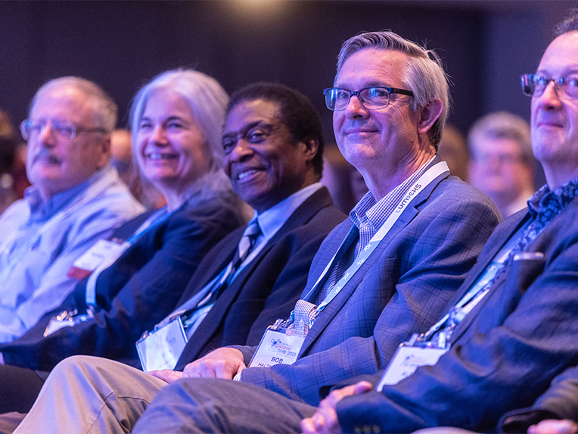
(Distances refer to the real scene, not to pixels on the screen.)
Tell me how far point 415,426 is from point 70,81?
521 centimetres

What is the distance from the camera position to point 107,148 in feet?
25.6

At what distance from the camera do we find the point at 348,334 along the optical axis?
3.69 metres

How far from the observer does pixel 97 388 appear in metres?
3.60

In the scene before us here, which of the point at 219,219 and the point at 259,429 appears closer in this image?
the point at 259,429

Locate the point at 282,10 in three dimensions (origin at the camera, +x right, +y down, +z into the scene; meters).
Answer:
(-0.06, -2.05, 13.35)

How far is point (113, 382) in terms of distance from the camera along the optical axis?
12.0 ft

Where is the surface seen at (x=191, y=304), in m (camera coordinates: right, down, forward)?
(-0.38, 0.35, 5.32)

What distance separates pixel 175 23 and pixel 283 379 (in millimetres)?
9698

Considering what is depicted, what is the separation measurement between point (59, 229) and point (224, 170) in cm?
169

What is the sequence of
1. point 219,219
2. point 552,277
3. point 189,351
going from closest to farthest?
point 552,277 → point 189,351 → point 219,219

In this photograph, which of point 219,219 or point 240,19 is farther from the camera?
point 240,19

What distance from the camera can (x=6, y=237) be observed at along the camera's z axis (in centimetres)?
843

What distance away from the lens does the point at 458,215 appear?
3675mm

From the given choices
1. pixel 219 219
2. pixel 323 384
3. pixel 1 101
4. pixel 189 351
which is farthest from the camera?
pixel 1 101

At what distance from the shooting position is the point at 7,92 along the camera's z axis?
12516mm

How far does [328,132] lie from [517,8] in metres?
2.15

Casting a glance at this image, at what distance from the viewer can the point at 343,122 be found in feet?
14.2

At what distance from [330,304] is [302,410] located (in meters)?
0.77

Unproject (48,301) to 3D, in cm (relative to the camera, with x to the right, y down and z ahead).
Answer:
(-118, 42, 661)

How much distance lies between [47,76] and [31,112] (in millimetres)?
4863

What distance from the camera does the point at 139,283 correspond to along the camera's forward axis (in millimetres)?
5727

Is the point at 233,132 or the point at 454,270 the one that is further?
the point at 233,132
